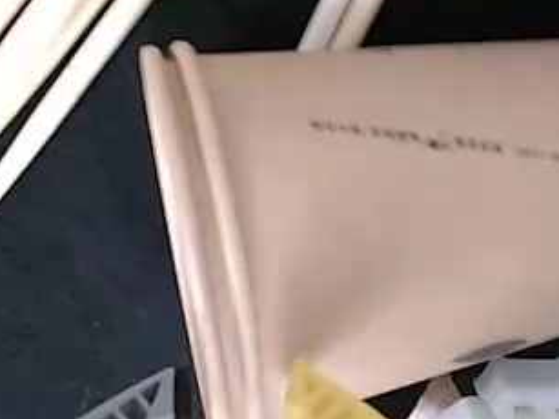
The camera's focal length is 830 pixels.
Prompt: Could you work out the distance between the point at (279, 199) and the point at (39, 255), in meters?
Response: 0.086

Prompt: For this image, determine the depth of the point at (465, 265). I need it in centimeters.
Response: 14.6

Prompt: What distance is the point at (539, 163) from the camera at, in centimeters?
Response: 14.7

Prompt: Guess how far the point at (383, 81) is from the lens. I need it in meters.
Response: 0.146

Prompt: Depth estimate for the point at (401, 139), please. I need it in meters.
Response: 0.140

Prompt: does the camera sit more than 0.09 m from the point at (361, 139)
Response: Yes.

